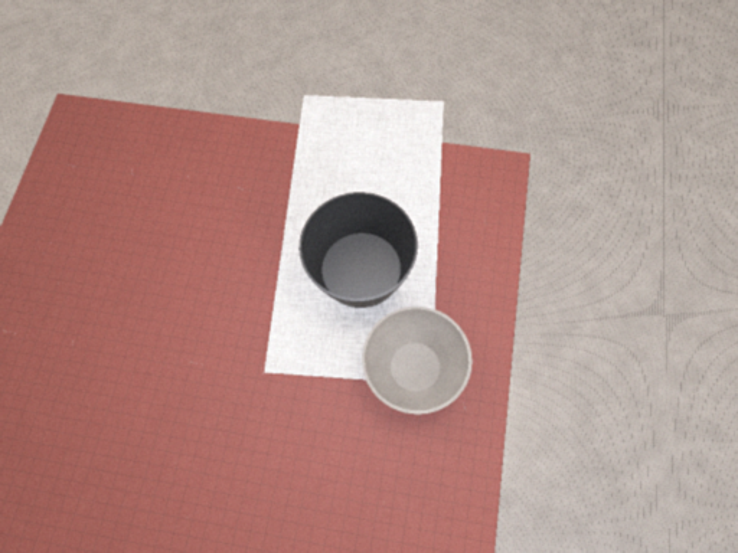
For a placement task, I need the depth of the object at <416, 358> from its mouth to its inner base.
5.4 cm
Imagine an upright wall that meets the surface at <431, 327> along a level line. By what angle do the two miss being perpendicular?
55 deg
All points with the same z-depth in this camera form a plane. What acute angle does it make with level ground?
21 deg
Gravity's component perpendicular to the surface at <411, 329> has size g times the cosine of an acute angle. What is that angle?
52 deg
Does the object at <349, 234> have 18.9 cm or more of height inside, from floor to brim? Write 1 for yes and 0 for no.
0
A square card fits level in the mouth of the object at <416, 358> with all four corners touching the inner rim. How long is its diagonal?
14.6 cm
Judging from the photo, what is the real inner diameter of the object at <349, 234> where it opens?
16.6 cm
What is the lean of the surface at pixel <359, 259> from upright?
90 deg
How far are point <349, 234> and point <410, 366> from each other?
23.7 cm
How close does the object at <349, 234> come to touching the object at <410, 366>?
2.2 cm
